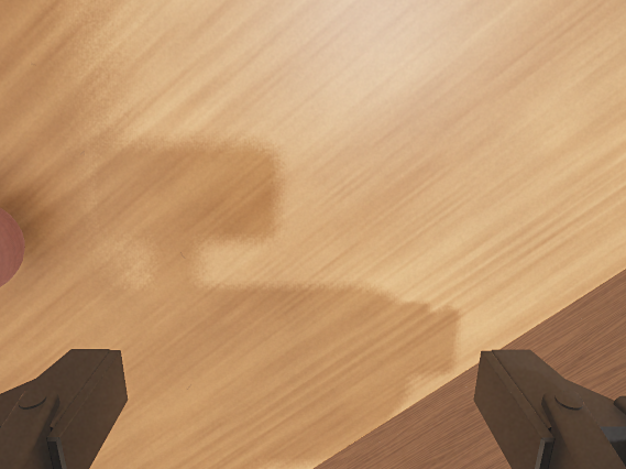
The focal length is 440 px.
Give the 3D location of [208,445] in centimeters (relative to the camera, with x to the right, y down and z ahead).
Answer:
(-4.2, 8.5, 17.4)

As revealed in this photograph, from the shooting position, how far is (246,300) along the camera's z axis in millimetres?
155

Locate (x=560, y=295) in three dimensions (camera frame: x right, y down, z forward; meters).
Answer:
(0.089, 0.022, 0.159)

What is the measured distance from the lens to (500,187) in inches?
5.74

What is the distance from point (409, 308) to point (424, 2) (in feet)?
0.325

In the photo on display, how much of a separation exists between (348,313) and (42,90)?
122 mm

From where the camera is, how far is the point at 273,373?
0.165 m

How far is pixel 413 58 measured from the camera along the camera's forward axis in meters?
0.132

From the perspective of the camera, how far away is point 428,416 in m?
1.147

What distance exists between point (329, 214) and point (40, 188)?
0.095 m

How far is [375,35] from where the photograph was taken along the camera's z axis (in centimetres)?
13.0

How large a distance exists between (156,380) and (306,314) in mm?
63

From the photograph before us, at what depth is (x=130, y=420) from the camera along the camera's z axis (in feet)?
0.555

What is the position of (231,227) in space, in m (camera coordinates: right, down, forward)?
(-0.028, -0.002, 0.146)

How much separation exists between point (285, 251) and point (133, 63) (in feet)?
0.246

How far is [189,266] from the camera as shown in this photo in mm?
150

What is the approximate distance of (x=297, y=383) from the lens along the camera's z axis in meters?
0.167

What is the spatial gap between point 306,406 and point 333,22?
13.6 centimetres
